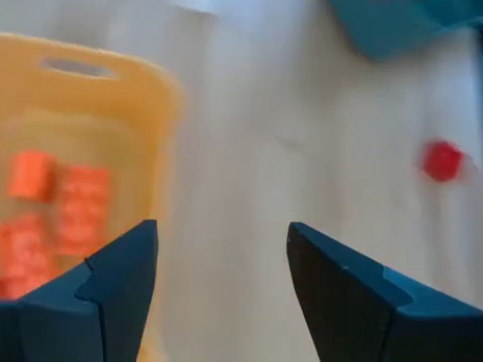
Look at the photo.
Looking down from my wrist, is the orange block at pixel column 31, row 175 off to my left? Yes
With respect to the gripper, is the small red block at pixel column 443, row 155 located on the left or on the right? Easy: right.
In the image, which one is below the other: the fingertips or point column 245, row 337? In the image, point column 245, row 337 is below the fingertips.
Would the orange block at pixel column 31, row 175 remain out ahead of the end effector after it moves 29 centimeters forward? No
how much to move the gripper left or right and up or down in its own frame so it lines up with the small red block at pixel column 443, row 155 Go 24.9 centimeters to the right and 4.0 centimeters down.
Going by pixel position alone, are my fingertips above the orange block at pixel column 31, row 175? No.
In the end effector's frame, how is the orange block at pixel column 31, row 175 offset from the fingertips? In the end effector's own frame, reaching the orange block at pixel column 31, row 175 takes a move of 12.2 centimeters to the left, 2.1 centimeters down and 12.1 centimeters forward.
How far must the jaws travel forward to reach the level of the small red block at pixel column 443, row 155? Looks like 23.8 centimeters.
